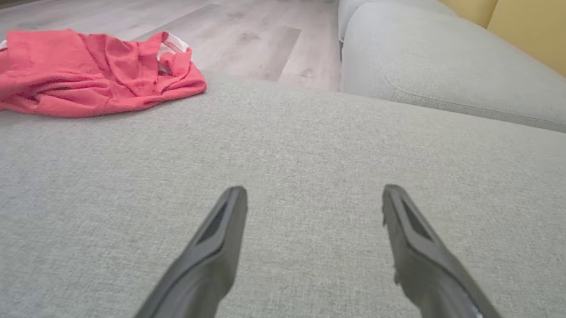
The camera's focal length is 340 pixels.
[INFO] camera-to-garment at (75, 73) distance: 34.1 cm
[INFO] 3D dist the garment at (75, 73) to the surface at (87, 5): 212.3 cm
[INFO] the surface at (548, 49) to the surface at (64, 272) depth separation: 80.6 cm
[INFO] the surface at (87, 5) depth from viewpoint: 206.7 cm
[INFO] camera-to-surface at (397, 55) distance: 75.9 cm
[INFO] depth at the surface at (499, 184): 28.6 cm
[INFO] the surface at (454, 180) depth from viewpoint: 28.5 cm
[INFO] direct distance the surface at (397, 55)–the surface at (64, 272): 74.3 cm
